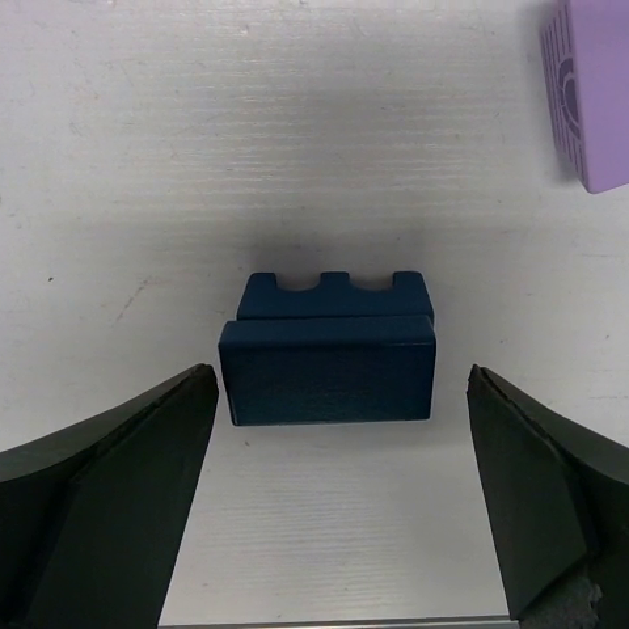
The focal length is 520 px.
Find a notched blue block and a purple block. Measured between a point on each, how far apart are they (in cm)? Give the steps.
Notched blue block: at (329, 353), depth ≈ 14.3 cm
Purple block: at (620, 58), depth ≈ 12.4 cm
Difference in the image plane ≈ 10.3 cm
Depth difference = 14.3 − 12.4 = 1.9 cm
Straight-line distance = √(difference in the image plane² + depth difference²) = √(10.3² + 1.9²) = 10.5 cm
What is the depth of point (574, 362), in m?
0.20
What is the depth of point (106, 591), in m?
0.09
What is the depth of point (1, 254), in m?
0.17
